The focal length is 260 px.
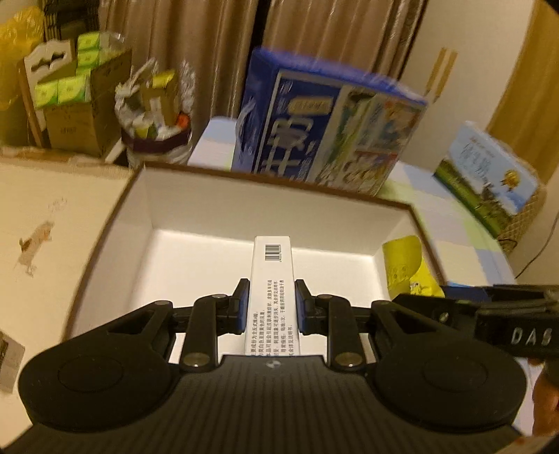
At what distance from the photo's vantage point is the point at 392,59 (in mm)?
1090

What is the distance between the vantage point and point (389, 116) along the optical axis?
34.8 centimetres

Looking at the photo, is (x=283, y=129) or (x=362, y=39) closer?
(x=283, y=129)

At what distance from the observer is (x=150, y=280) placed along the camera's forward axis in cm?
28.9

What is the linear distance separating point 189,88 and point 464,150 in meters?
1.452

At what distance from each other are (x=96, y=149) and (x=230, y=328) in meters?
1.053

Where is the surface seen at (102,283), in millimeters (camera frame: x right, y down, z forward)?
(-148, 54, 186)

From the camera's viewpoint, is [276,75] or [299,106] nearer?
[276,75]

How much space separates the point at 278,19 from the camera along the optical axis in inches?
40.92

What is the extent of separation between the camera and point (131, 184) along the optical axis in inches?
9.31

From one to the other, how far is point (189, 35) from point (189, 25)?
6.2 cm

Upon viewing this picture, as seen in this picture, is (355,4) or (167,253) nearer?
(167,253)

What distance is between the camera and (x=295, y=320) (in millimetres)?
106

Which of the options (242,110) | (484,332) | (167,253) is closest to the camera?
(484,332)

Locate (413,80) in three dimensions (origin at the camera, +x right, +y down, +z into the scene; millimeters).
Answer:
(701, -704, 1026)

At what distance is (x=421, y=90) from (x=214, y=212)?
1.162 metres

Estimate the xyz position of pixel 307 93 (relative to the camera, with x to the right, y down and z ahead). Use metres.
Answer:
(0.042, -0.153, 0.284)

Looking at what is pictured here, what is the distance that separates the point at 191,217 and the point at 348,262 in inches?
9.22

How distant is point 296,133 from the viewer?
1.072 ft

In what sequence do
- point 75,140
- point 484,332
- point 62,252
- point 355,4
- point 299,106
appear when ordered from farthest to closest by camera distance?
point 355,4
point 75,140
point 62,252
point 299,106
point 484,332

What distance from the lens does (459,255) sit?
0.452 metres

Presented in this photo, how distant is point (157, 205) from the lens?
0.998 feet

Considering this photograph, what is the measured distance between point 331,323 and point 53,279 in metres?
0.724
